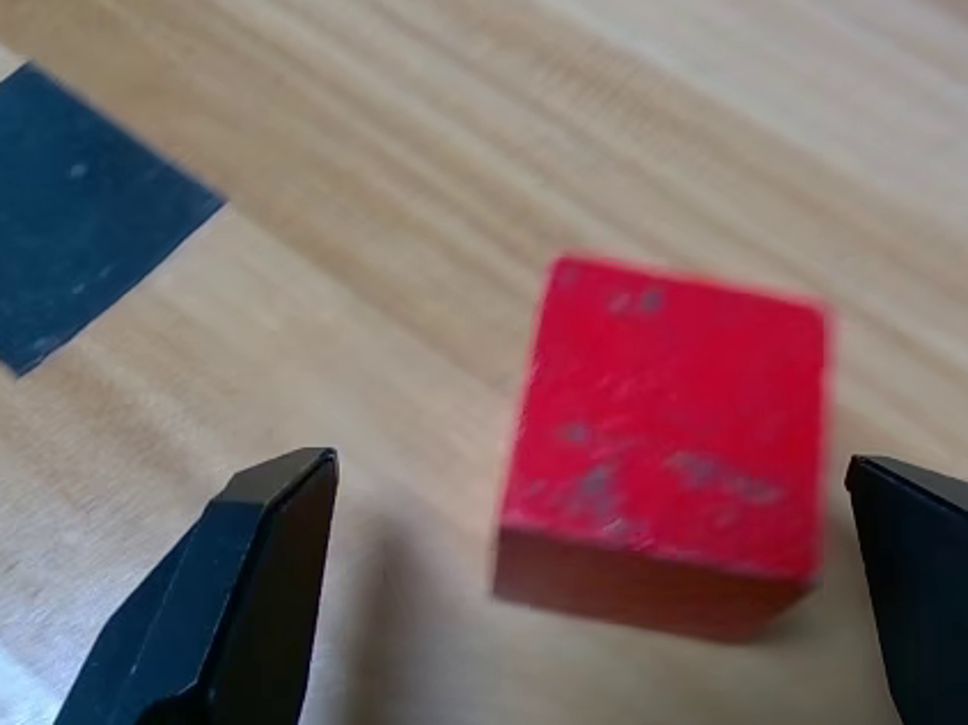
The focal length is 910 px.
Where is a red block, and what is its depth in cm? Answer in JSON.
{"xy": [659, 508], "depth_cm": 10.7}
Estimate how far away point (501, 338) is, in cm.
15.8
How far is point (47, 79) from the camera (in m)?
0.177
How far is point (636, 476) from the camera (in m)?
0.109
